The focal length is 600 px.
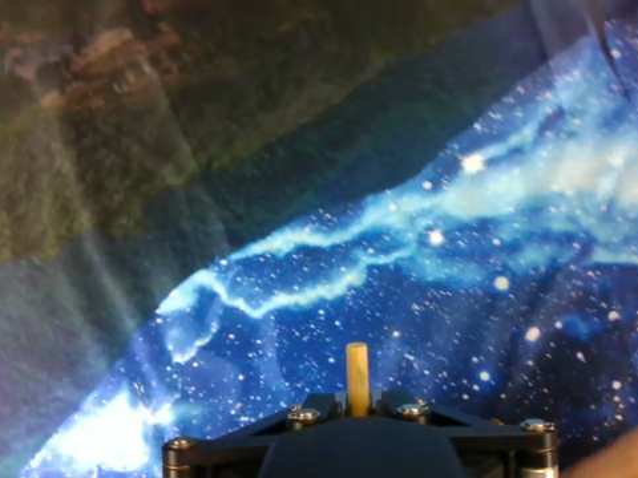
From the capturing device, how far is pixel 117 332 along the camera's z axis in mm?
368

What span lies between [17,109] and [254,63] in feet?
0.438

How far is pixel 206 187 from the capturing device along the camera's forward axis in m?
0.356

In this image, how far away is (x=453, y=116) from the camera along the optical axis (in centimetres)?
35.0

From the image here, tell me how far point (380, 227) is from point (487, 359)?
109mm

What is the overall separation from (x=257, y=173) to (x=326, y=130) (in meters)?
0.047

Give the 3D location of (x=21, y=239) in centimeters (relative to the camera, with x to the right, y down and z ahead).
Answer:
(-17.0, 0.1, 36.1)

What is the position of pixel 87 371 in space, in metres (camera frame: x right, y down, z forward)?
(-0.138, 0.079, 0.372)

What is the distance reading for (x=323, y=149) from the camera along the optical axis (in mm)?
353

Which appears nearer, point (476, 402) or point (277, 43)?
point (277, 43)

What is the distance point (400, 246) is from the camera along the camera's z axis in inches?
14.23

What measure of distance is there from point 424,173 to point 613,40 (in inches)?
5.29

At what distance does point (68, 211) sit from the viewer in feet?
1.174

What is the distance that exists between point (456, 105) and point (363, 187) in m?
0.073

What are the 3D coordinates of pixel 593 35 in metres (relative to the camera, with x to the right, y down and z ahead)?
(0.161, -0.120, 0.343)

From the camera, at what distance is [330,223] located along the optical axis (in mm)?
359

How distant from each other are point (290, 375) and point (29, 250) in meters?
0.168

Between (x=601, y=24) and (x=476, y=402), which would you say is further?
(x=476, y=402)

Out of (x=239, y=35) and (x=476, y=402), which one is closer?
(x=239, y=35)

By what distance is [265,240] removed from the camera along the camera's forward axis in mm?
361

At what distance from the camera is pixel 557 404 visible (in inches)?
14.82
